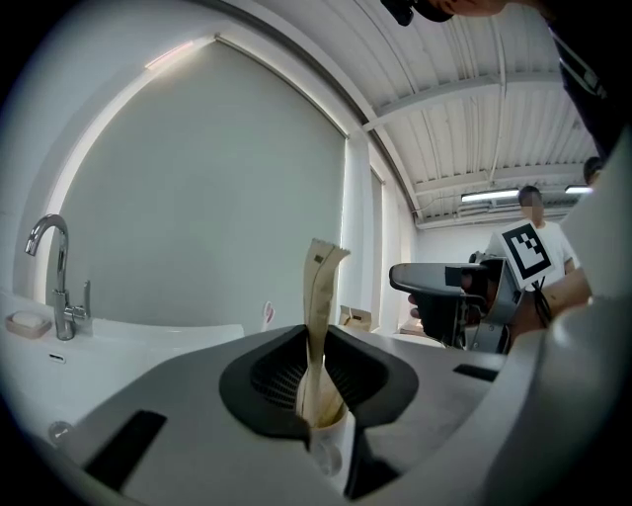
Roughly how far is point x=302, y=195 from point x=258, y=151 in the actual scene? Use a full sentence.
Point x=258, y=151 lies at a distance from point x=302, y=195 of about 15.1 inches.
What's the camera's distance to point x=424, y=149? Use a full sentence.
Point x=424, y=149 has a depth from the camera of 65.2 inches.
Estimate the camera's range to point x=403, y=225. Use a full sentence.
The distance from the camera to point x=403, y=225 is 97.2 inches.
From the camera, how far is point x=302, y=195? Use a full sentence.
From the look of it, point x=302, y=195 is 37.4 inches from the camera.
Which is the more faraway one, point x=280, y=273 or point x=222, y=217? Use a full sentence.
In this photo, of point x=280, y=273 and point x=222, y=217, the more distant one is point x=280, y=273.
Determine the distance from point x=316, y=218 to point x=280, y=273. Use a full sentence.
The distance separating point x=316, y=218 and point x=280, y=273 is roughly 18.3 inches.
